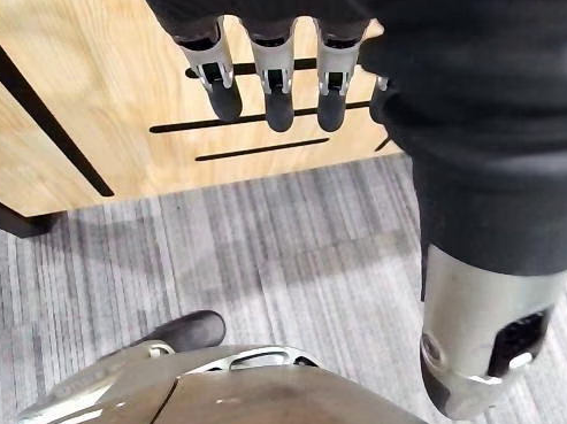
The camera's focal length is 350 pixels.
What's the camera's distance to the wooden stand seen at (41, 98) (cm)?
31.7 cm
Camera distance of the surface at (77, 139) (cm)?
38.8 cm
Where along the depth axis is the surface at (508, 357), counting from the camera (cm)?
8.4 cm
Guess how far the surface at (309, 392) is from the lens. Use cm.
12.8 cm
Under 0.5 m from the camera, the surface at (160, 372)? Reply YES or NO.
YES
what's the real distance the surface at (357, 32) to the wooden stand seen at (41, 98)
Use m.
0.304 m
